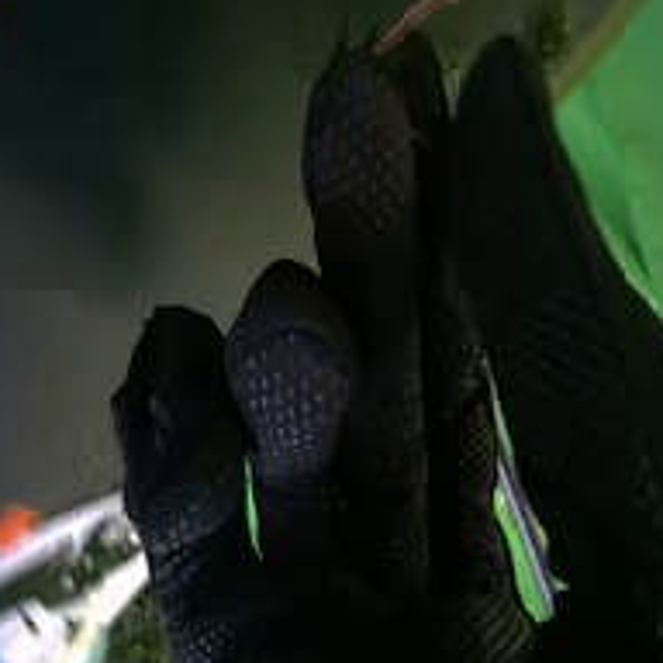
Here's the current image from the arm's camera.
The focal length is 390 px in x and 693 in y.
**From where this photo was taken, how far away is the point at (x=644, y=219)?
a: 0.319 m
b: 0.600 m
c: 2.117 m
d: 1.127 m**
d

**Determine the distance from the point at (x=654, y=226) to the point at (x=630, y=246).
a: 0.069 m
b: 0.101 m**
a

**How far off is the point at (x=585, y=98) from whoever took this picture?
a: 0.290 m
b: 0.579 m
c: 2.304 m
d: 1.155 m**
d

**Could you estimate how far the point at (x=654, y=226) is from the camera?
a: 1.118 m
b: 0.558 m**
a

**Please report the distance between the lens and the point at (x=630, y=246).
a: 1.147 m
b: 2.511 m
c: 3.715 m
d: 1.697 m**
a

